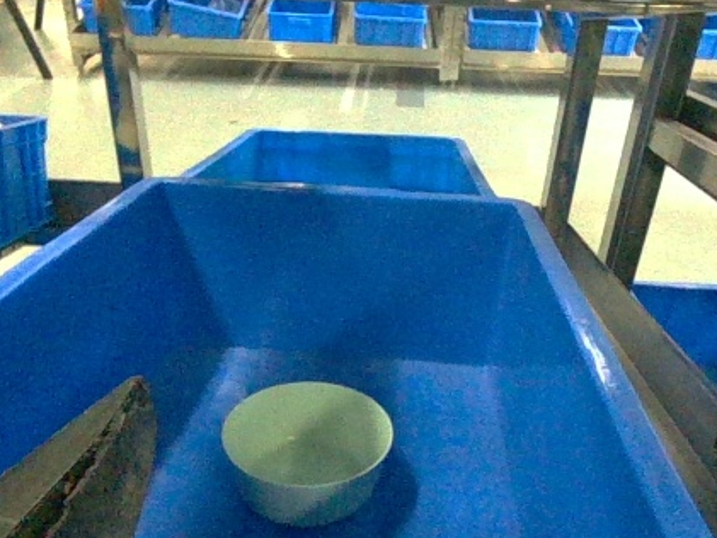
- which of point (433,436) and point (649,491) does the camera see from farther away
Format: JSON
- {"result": "point (433,436)"}
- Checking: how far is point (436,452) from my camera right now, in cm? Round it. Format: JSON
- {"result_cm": 55}
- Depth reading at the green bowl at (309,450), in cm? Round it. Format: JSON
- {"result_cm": 54}
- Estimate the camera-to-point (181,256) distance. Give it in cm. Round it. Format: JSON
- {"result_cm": 66}
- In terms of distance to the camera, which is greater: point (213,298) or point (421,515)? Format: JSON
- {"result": "point (213,298)"}
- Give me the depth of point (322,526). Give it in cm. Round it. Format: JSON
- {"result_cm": 47}
